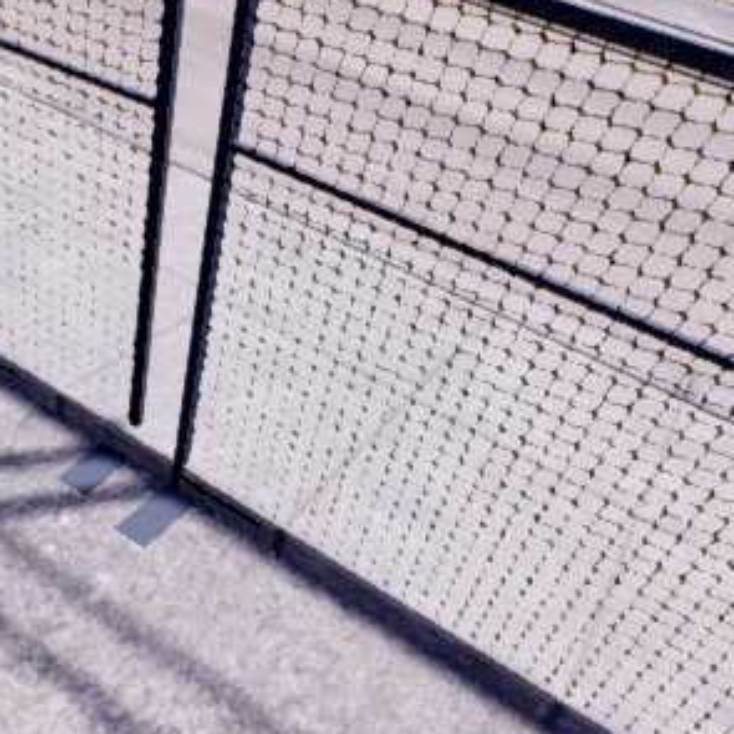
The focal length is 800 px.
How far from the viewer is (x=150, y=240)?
3014mm

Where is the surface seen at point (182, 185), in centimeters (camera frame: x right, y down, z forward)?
(-135, -129, 569)

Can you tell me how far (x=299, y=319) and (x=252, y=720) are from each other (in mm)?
2434

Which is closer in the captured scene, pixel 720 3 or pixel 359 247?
pixel 359 247

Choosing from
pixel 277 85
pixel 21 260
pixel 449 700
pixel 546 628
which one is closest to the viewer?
pixel 449 700

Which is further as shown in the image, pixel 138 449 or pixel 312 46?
pixel 312 46

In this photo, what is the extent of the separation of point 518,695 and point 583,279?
4.27 metres

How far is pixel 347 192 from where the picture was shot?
8.15ft

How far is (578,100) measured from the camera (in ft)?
37.5

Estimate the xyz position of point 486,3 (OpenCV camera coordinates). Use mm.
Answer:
(2142, -6767, 15587)

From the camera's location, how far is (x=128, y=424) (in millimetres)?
3532

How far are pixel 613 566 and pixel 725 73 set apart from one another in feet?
44.0

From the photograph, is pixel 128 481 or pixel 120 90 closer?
pixel 120 90

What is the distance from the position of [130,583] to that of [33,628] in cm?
40

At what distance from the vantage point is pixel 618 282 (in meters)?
6.78

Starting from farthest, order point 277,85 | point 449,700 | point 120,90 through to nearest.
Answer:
1. point 277,85
2. point 449,700
3. point 120,90

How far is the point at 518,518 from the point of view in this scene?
3693 mm

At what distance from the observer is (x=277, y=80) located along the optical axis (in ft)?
29.8

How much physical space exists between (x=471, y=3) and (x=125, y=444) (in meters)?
14.3

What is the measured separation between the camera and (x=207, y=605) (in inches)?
119

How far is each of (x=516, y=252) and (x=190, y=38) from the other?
535cm

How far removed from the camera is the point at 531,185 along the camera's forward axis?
8199 millimetres

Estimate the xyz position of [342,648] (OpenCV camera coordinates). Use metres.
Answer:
(-0.11, 1.10, 3.04)
